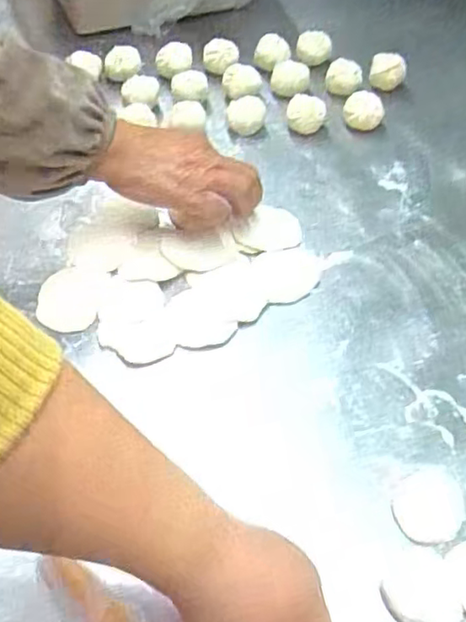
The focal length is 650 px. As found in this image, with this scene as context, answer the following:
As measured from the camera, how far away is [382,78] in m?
0.686

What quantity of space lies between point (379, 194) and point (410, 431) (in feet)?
0.795

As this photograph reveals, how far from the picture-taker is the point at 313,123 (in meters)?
0.648

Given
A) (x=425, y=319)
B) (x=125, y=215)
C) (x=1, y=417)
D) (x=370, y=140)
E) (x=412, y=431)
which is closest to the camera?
(x=1, y=417)

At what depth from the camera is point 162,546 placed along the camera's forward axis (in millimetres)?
298

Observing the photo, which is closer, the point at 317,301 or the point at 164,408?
the point at 164,408

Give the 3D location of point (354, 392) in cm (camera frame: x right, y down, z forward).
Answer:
(9.2, 6.2, 49.1)

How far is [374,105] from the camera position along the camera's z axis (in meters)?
0.650

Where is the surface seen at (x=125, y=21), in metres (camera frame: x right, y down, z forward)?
(-0.125, -0.336, 0.736)

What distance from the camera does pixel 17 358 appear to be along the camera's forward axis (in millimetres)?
254

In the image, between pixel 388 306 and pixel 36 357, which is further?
pixel 388 306

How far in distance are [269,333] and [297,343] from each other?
0.079 feet

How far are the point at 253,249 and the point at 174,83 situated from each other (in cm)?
23.6

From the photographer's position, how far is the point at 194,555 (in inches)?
11.93

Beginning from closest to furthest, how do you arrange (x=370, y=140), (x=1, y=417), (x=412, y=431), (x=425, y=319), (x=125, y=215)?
(x=1, y=417), (x=412, y=431), (x=425, y=319), (x=125, y=215), (x=370, y=140)

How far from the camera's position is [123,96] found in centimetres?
65.6

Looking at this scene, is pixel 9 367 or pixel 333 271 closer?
pixel 9 367

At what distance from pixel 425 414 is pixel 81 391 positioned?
29.2cm

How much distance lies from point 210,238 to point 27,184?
0.537ft

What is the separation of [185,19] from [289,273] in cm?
40.9

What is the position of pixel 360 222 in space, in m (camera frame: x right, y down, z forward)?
(0.117, -0.082, 0.591)

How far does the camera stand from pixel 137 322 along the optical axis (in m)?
0.519

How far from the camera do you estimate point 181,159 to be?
1.654ft
